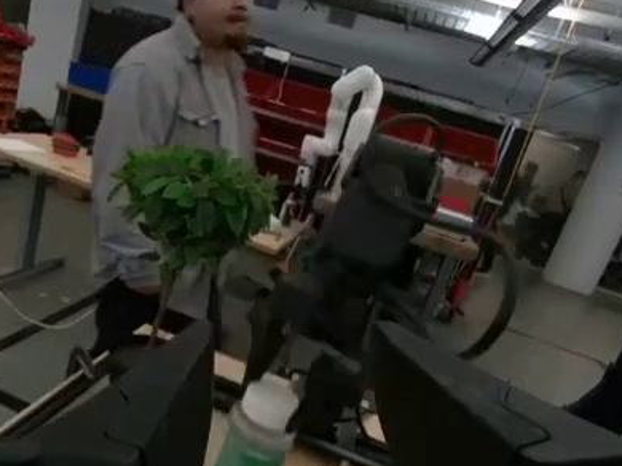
**What's the camera depth reading for the white cap at pixel (270,402)?**
455 millimeters from the camera.

